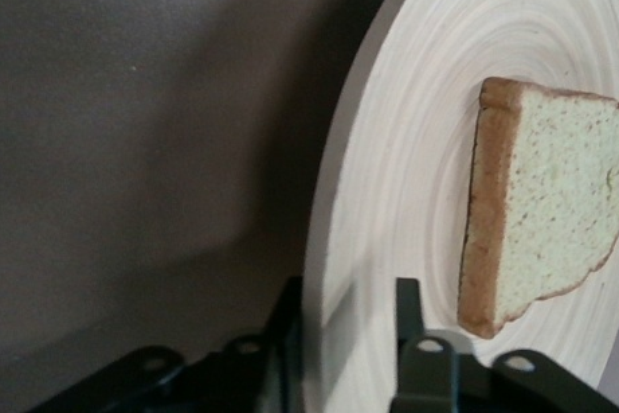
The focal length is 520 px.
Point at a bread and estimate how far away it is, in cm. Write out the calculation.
Location: (557, 193)
Endpoints: (537, 301), (561, 89)
Apparent size = √((561 - 537)² + (301 - 89)²) = 213 px
Actual size ≈ 10.6 cm
Distance = focal length × actual size / apparent size = 520 × 10.6 / 213 = 25.9 cm
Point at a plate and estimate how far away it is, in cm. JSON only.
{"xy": [544, 4], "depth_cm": 24.7}
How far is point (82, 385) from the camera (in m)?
0.102
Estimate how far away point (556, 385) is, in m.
0.103
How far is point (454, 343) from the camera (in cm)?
12.9
